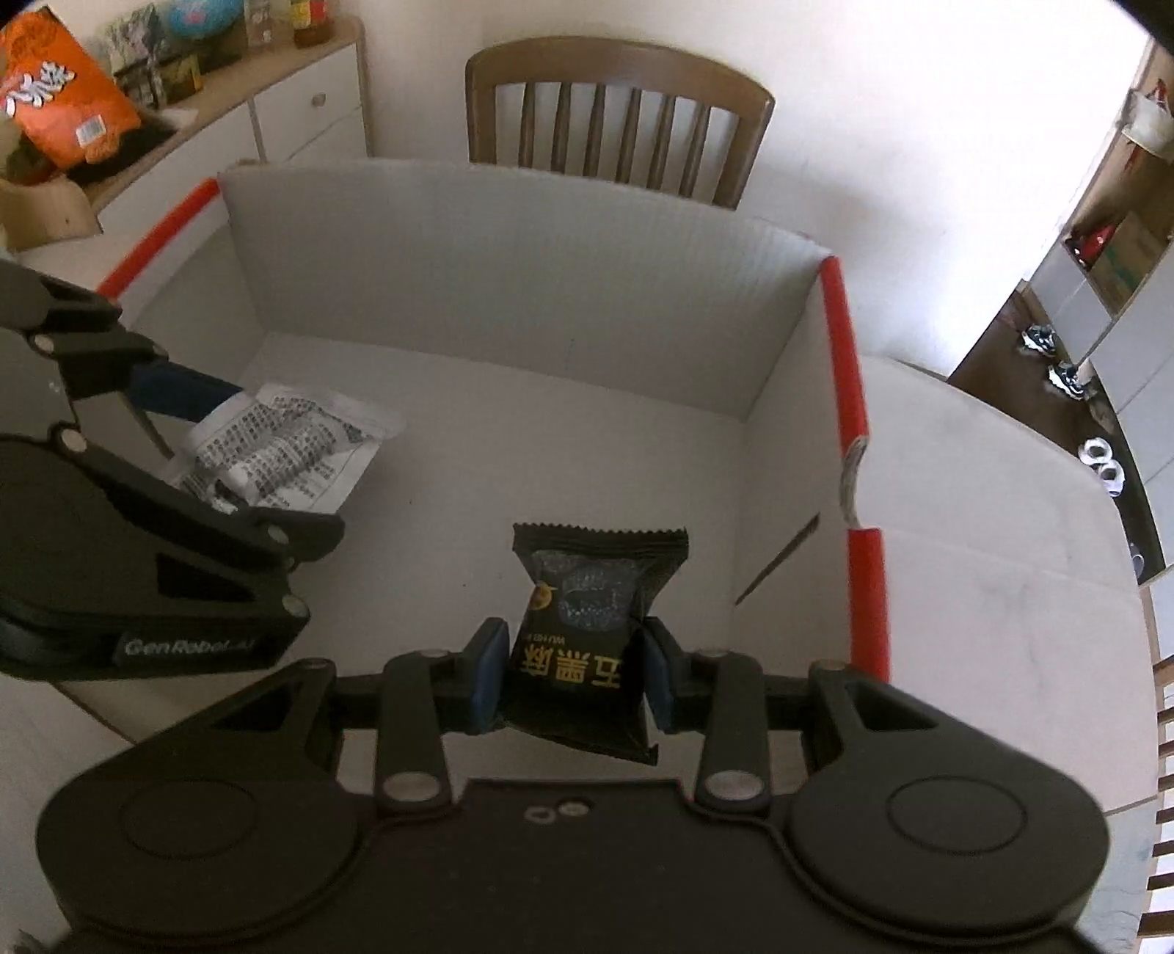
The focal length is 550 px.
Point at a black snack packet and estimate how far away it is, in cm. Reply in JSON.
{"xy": [572, 687], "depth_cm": 12.9}
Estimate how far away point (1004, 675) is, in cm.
20.9
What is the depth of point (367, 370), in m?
0.258
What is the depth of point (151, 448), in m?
0.193
